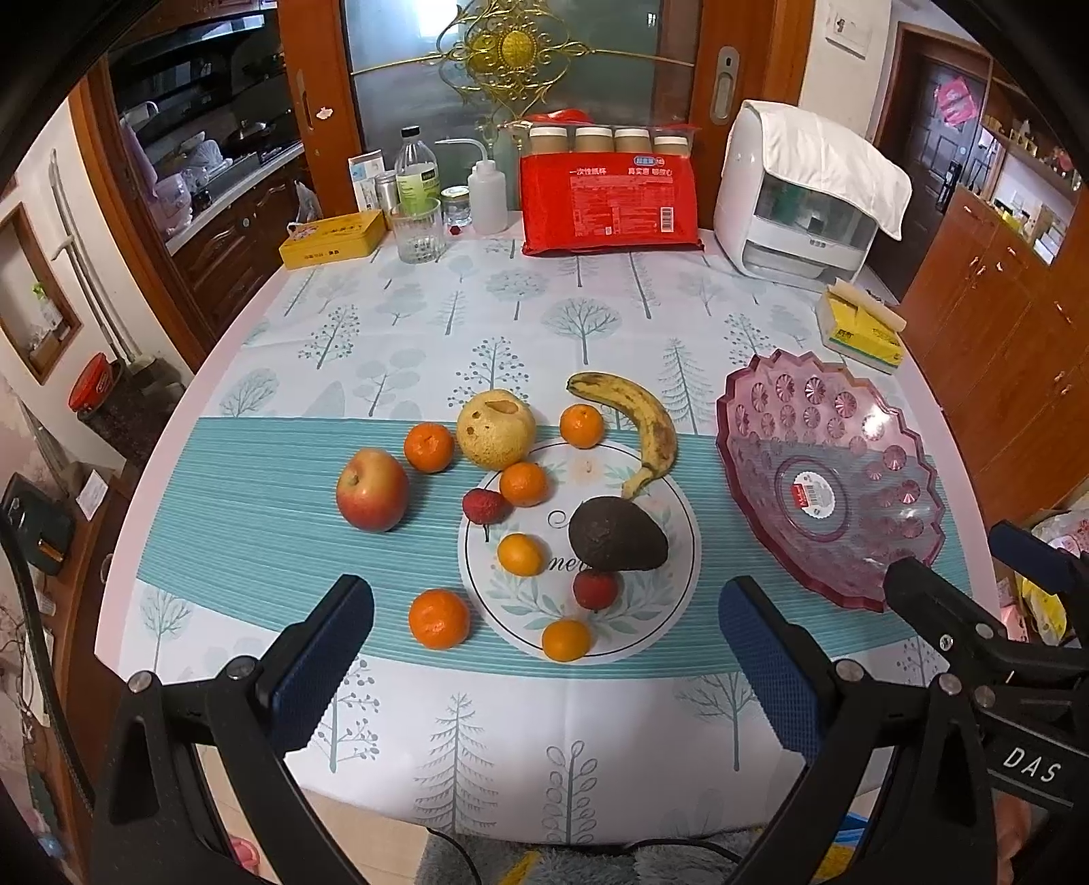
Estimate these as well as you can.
Q: If the wrist turned the camera away from the apple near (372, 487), would it be turning right or left?
A: right
Q: Tapping the avocado on its left side as the camera sees it: will that move the avocado away from the apple?
A: yes
